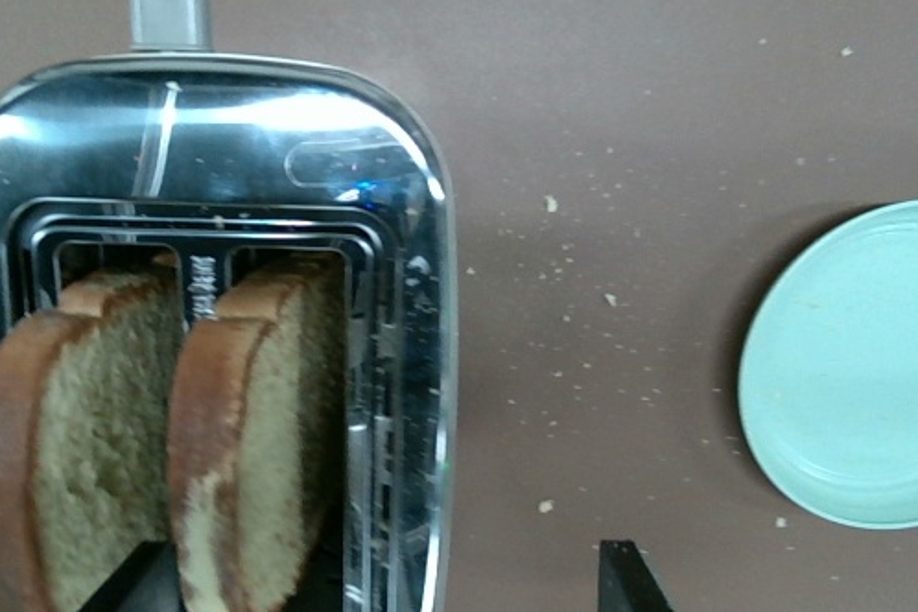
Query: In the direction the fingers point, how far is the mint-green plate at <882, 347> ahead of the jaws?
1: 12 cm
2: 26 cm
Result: 2
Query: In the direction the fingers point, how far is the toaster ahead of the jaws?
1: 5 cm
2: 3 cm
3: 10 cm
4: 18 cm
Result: 1
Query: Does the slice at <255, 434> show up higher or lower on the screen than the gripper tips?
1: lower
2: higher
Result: 2
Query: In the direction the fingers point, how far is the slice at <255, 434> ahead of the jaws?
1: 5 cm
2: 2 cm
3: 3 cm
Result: 3
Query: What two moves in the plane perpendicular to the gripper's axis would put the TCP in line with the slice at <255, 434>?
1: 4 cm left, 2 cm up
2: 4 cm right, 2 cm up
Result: 1
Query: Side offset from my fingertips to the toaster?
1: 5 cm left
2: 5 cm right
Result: 1
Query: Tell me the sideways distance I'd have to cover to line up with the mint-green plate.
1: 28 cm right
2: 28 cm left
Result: 1
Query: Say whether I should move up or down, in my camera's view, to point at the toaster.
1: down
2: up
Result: 2
